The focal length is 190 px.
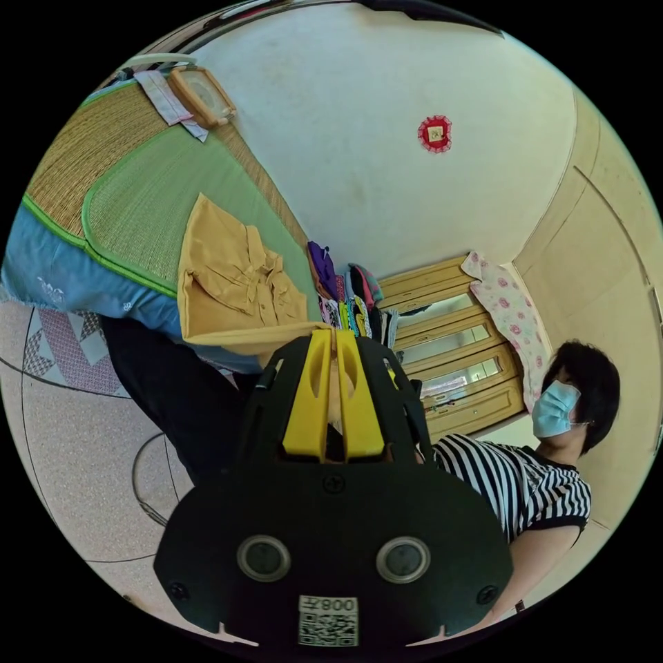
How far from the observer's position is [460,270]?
220.1 cm

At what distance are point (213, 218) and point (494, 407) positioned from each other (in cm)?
279.6

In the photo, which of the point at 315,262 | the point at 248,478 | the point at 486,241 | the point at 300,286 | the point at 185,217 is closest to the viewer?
the point at 248,478

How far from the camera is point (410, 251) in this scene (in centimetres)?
212.7

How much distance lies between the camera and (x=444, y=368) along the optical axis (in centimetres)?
203.7

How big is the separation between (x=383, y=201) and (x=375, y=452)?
6.127 ft

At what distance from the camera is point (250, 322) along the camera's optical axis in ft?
1.881

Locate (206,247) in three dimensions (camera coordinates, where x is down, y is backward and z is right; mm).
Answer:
(-248, -433, -359)

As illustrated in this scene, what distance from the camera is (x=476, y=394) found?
5.952 feet

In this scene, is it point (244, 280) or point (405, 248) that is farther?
point (405, 248)

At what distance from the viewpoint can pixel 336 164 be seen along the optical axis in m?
1.056

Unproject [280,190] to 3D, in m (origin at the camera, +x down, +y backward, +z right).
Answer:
(-1.096, -1.174, -0.417)

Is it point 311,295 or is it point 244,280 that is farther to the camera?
point 311,295

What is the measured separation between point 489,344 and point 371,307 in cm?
154.3

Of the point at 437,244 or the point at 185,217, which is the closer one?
the point at 185,217

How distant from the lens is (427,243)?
2.002 meters

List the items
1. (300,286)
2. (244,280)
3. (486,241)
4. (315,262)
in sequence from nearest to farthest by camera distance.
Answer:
(244,280)
(300,286)
(315,262)
(486,241)

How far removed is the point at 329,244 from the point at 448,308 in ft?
5.394

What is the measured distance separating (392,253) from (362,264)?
387 mm

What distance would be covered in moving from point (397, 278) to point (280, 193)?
72.23 inches

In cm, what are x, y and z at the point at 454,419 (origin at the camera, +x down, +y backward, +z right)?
(92.8, -182.3, 133.8)

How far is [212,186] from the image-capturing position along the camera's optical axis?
0.483m

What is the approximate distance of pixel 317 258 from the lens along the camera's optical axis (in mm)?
1478
